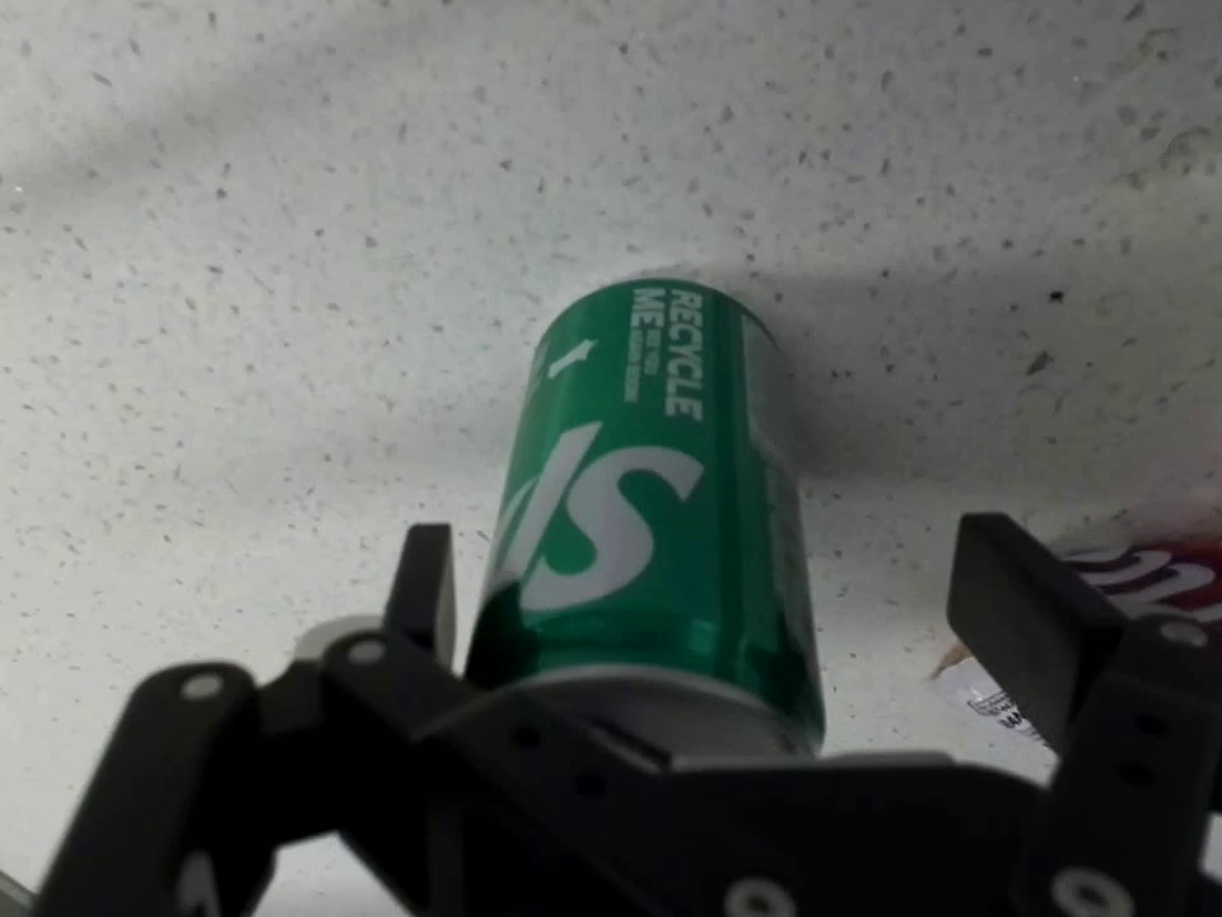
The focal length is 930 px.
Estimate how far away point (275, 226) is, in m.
0.205
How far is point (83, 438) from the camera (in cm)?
25.8
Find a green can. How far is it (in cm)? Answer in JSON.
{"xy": [647, 619], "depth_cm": 12.9}
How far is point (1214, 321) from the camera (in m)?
0.191
